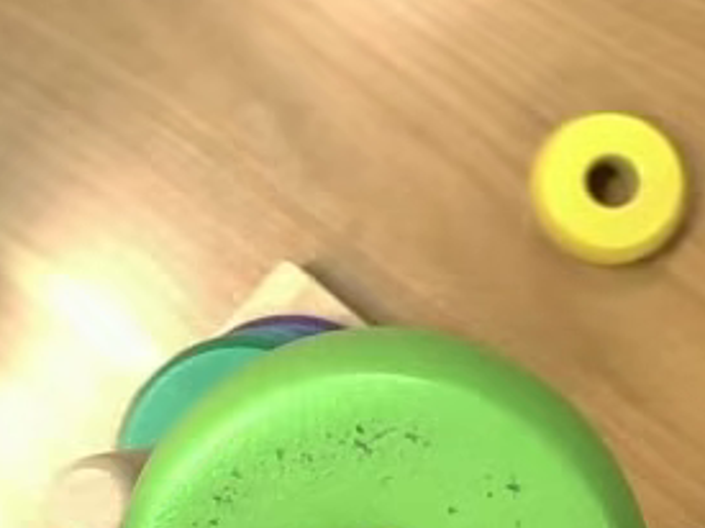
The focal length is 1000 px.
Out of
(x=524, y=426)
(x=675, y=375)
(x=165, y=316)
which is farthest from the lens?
(x=165, y=316)

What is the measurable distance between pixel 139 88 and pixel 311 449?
0.28m

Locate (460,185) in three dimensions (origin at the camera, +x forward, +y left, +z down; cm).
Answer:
(33.1, -3.6, -2.6)

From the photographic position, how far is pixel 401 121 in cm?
33.6

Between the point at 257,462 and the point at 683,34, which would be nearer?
the point at 257,462

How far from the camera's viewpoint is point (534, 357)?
1.055 feet

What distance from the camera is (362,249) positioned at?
332 mm

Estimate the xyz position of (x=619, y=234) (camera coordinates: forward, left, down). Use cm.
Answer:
(30.3, -8.2, -0.9)

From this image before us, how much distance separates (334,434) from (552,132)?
10.11 inches

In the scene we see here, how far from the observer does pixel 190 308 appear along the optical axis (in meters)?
0.34

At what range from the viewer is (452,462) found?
0.09 meters

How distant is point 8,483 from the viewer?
334mm

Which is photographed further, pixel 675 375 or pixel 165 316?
pixel 165 316

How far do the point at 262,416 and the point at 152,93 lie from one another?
10.77 inches

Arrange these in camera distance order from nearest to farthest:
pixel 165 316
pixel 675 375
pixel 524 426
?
pixel 524 426 → pixel 675 375 → pixel 165 316

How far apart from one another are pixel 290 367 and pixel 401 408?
1.1cm

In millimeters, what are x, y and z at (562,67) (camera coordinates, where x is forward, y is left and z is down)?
(333, -71, -66)

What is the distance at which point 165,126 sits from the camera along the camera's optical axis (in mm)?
345

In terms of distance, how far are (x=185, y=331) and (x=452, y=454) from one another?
0.25m

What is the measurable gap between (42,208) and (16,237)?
0.01m

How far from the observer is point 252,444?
91 mm

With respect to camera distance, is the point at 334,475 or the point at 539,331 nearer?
the point at 334,475

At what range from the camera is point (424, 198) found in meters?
0.33
